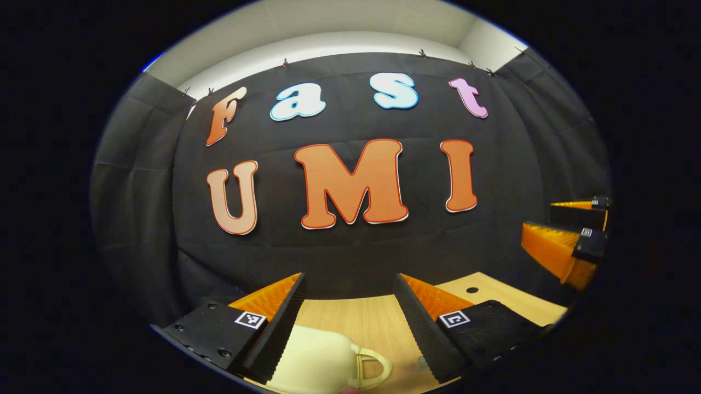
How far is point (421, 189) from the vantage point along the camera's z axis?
1.995 feet

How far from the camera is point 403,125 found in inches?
23.11

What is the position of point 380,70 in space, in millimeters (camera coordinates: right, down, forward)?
(144, -670, 576)

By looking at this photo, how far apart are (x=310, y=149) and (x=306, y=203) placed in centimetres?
22.5

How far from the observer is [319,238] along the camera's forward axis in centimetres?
64.2

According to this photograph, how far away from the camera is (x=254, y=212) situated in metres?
0.642

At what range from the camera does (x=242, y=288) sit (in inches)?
27.01

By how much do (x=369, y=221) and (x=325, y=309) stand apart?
0.549m

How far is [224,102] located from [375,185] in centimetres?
96.1

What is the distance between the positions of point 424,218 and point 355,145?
0.401 m

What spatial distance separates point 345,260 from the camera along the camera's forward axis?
2.121 feet

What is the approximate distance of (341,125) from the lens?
23.40 inches

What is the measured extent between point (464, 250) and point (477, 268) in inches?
7.73

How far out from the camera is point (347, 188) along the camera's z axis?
612mm

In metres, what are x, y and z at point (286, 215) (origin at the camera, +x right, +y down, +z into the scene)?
(-0.239, 0.065, 0.638)

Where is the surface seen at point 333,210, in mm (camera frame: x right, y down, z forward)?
(-57, 43, 622)

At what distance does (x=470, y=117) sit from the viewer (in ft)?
1.830

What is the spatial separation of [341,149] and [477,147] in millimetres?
584
